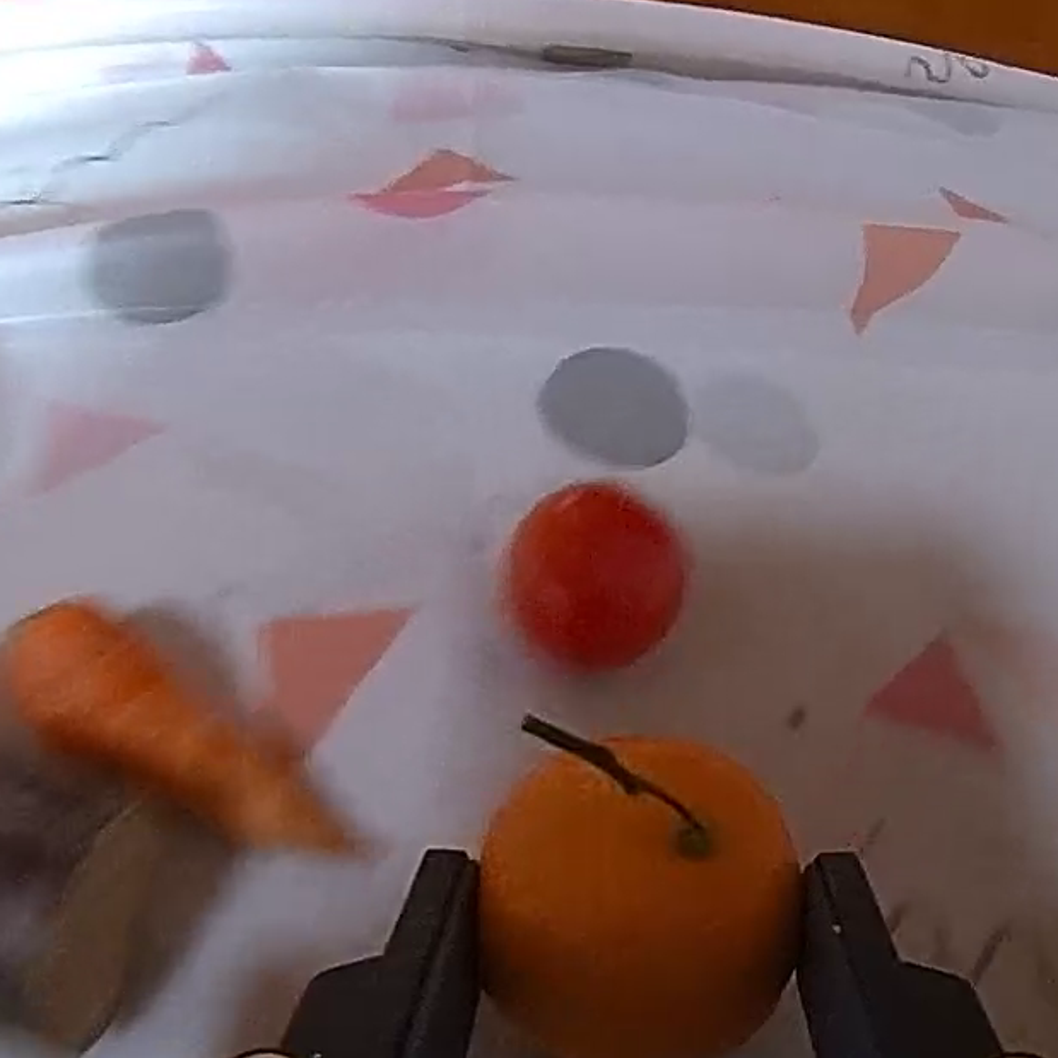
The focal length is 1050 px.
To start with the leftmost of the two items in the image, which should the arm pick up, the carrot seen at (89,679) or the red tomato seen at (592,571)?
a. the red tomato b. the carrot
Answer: b. the carrot
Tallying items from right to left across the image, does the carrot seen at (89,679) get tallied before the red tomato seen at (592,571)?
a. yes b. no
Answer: b. no
